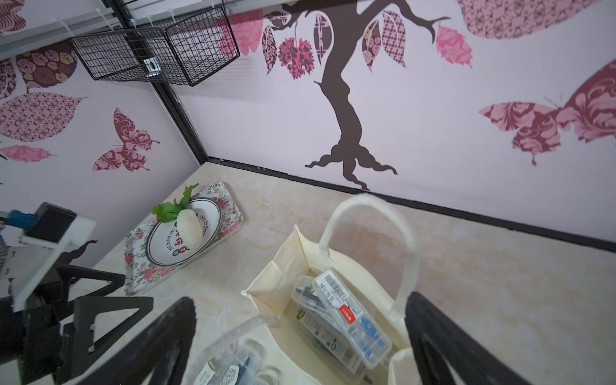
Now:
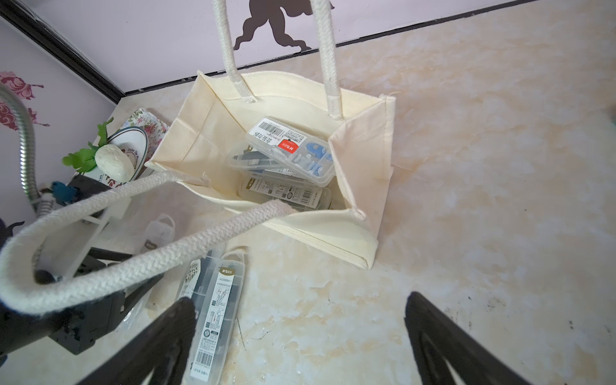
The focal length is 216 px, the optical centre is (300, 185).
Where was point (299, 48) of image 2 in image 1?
[360, 186]
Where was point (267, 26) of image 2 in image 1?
[339, 164]
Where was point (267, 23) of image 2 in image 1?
[340, 162]
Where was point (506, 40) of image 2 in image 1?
[543, 271]
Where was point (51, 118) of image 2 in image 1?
[152, 165]
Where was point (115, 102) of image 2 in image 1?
[200, 163]
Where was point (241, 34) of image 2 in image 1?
[317, 160]
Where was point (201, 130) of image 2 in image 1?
[282, 268]
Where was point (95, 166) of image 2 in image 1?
[170, 219]
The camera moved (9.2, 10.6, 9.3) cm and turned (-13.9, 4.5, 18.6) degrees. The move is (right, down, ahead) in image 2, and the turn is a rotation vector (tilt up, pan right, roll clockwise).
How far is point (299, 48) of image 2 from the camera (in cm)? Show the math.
Match in image 1: (360, 186)
Lens distortion: small, but non-square pixels can throw off triangulation
Estimated depth ~ 48.9 cm
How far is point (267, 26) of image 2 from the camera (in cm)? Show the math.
Match in image 1: (339, 164)
Lens distortion: small, but non-square pixels can throw off triangulation
Estimated depth ~ 46.9 cm
